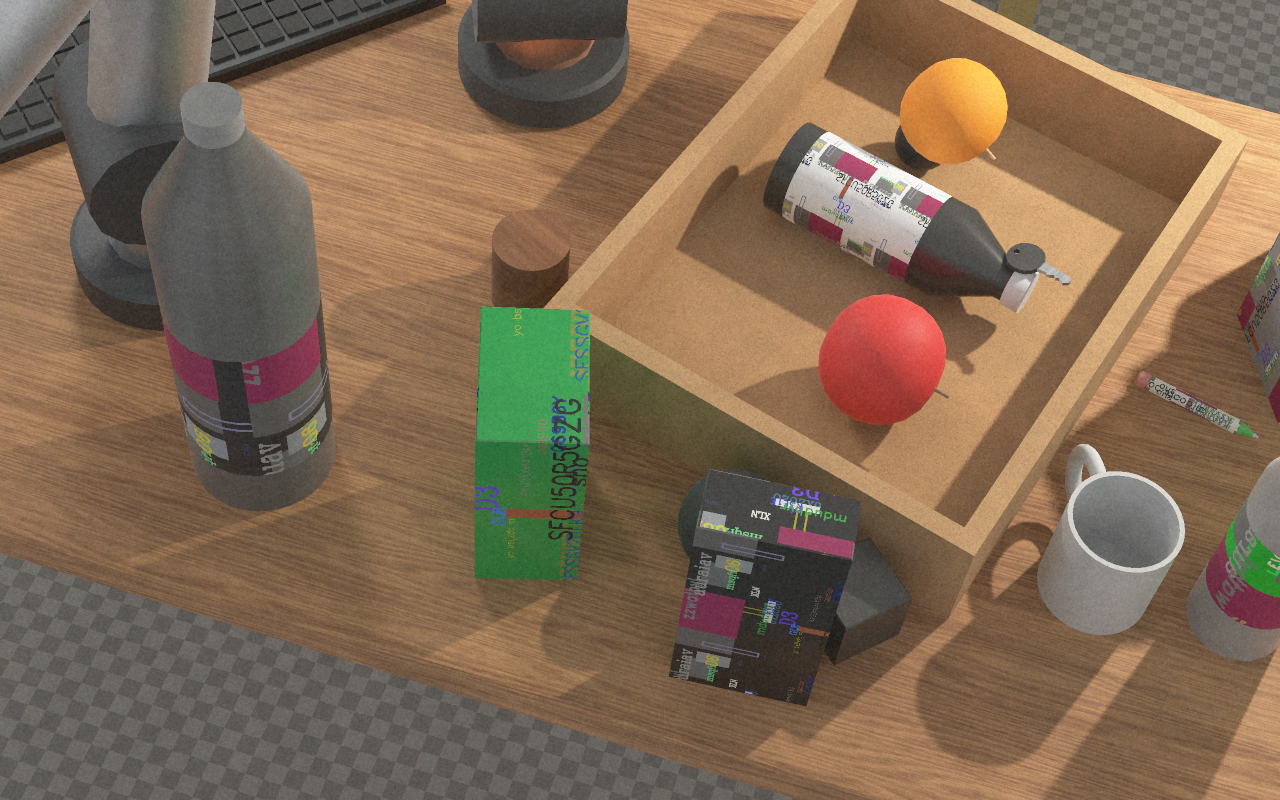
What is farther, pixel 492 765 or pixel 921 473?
pixel 492 765

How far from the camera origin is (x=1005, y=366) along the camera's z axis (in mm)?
1309

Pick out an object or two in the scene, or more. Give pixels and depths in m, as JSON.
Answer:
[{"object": "cylinder", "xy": [528, 259], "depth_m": 1.262}, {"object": "bottle", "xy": [241, 307], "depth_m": 1.044}]

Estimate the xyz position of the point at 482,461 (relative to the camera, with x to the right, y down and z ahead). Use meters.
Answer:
(-0.086, 0.034, 1.088)

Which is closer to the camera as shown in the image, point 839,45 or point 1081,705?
point 1081,705

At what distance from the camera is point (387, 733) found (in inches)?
84.21

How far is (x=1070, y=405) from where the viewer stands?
3.953 feet

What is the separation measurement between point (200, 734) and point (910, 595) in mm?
1138

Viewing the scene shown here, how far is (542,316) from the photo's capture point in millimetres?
1121

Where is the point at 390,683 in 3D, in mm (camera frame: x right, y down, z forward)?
(-272, 309, 2173)

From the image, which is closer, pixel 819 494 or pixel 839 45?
pixel 819 494

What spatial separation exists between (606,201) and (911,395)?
27.4 cm

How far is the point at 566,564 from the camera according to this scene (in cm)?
118.1

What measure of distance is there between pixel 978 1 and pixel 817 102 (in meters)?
1.501

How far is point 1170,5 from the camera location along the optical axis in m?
2.869

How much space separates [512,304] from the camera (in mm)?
1290

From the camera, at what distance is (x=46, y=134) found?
1.350 metres

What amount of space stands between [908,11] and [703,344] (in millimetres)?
308
